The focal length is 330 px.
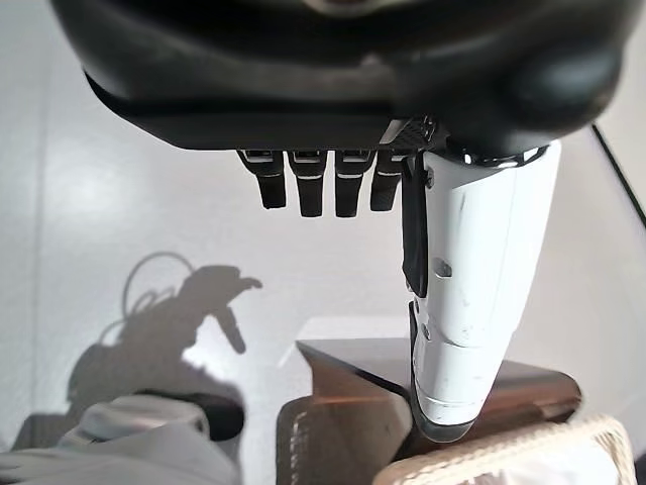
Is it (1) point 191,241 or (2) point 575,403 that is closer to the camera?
(2) point 575,403

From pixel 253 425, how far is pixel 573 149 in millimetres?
1472

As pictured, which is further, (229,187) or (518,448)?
(229,187)

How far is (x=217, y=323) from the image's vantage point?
22.78 inches

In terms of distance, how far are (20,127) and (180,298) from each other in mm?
405

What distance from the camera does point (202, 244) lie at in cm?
61.5

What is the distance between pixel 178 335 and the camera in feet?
1.803

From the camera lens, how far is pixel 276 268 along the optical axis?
2.148 ft

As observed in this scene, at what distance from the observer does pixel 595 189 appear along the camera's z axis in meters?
1.252

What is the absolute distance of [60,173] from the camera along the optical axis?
563mm

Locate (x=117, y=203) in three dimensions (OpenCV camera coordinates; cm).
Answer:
(-38.1, -6.1, 58.2)

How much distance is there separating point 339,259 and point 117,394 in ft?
1.474

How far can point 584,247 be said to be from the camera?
1.105 m

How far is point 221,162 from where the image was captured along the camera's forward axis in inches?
26.99

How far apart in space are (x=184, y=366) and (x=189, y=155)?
1.319 ft

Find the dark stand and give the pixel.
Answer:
(353, 382)

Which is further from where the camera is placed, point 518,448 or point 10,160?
point 10,160

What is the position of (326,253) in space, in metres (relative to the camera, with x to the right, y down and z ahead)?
(-0.011, 0.033, 0.709)
